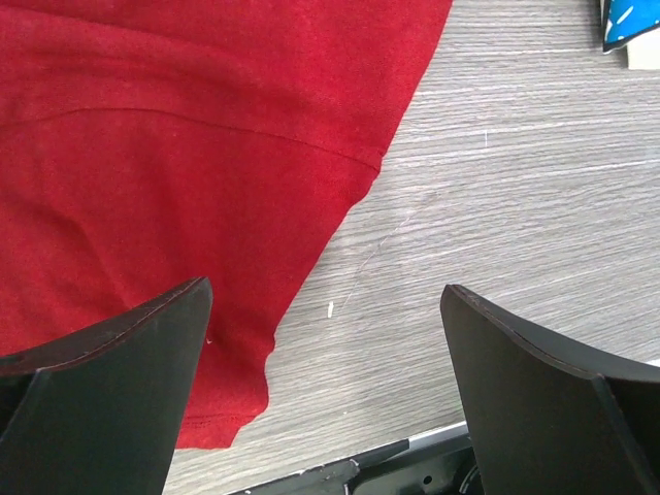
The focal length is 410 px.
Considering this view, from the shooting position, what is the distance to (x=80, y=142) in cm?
16.1

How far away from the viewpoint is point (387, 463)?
248 mm

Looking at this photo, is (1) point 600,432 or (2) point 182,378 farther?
(2) point 182,378

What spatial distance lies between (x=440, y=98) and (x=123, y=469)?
20.0 cm

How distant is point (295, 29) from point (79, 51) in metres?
0.09

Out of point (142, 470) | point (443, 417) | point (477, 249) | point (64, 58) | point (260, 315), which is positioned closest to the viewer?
point (142, 470)

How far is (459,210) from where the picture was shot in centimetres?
22.5

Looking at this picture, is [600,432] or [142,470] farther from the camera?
[142,470]

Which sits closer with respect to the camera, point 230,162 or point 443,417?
point 230,162

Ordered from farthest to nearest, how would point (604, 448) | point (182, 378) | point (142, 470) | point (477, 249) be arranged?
point (477, 249)
point (182, 378)
point (142, 470)
point (604, 448)

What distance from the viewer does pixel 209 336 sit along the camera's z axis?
19.3cm

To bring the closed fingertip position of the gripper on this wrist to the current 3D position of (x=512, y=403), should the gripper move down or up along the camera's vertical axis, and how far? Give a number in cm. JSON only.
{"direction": "down", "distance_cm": 1.9}

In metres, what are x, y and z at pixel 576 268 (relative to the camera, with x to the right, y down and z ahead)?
(0.161, 0.014, 0.262)

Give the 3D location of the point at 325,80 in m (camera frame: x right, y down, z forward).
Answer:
(-0.003, -0.076, 0.185)

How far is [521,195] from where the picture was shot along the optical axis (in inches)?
9.26

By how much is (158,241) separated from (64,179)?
43 millimetres

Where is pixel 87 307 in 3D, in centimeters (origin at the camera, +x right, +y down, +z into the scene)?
(-10.6, 2.7, 17.4)

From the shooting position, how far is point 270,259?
0.20 m

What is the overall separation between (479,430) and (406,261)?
0.380 feet

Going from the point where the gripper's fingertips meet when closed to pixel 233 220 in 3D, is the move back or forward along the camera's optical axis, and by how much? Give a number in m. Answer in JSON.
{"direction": "forward", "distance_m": 0.037}

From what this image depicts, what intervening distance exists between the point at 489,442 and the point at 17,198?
18.8 cm

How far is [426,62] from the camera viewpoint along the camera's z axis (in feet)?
0.65

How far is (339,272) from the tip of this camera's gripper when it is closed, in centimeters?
6.2

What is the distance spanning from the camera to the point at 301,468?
0.23 metres

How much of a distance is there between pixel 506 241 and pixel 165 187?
0.19 metres

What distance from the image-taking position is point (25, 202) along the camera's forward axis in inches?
6.26

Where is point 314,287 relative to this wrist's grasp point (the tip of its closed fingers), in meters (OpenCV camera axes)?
(-0.006, 0.003, 0.059)
